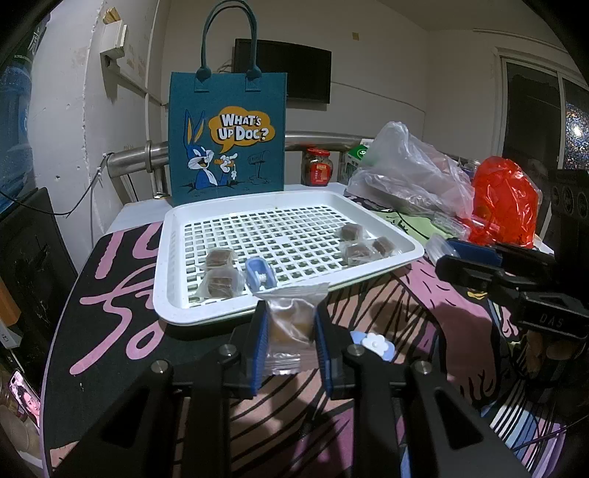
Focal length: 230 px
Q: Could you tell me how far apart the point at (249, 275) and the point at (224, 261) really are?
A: 38 mm
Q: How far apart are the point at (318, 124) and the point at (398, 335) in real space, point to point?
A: 1845 mm
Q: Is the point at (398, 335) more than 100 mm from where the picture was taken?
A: yes
